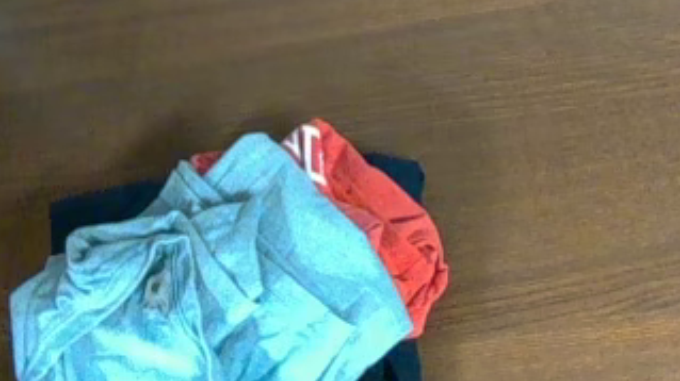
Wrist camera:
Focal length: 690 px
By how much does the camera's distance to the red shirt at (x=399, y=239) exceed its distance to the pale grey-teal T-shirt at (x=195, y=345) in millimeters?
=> 74mm more distance.
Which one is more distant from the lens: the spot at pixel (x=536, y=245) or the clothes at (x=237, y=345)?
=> The spot at pixel (x=536, y=245) is more distant.
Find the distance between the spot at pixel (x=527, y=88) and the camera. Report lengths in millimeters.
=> I'd estimate 556mm.
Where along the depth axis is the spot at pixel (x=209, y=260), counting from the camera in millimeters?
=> 416mm from the camera.
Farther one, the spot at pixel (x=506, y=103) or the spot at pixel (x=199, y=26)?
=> the spot at pixel (x=199, y=26)
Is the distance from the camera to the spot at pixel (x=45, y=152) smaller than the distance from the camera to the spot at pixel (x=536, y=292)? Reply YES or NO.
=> NO
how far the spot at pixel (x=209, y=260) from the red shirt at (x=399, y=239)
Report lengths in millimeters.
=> ~129mm
